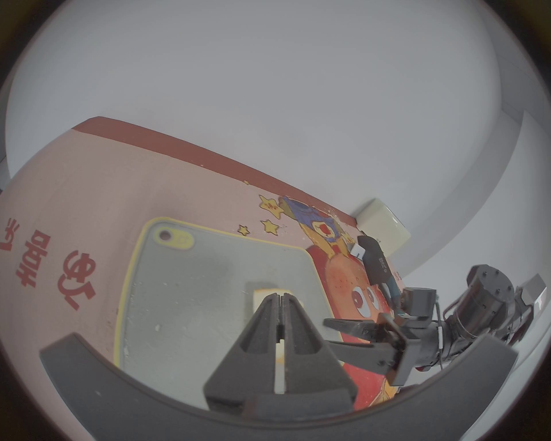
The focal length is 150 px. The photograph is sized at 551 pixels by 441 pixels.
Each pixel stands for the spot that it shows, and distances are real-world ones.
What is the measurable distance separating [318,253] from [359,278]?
5.65 inches

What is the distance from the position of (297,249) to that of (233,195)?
155 millimetres

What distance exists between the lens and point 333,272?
0.29 meters

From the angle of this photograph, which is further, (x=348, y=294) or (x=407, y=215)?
(x=407, y=215)

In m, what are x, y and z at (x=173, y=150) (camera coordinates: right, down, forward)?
(-0.218, -0.148, 0.259)

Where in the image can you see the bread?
(261, 296)

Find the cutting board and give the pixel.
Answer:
(189, 287)

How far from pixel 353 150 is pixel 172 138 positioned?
0.53m

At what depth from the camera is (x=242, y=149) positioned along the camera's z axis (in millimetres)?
368

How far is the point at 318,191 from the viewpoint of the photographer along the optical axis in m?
0.53

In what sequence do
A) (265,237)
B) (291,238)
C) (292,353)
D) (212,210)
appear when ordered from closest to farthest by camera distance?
1. (292,353)
2. (212,210)
3. (265,237)
4. (291,238)

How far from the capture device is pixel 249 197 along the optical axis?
0.983 feet

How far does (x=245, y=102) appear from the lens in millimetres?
287

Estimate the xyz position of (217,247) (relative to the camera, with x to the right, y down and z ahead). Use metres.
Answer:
(-0.075, 0.032, 0.179)

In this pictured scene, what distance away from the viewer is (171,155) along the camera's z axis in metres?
0.25

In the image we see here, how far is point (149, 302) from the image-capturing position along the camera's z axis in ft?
0.31

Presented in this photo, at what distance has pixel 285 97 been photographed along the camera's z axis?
11.63 inches

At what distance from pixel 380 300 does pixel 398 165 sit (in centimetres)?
56.2
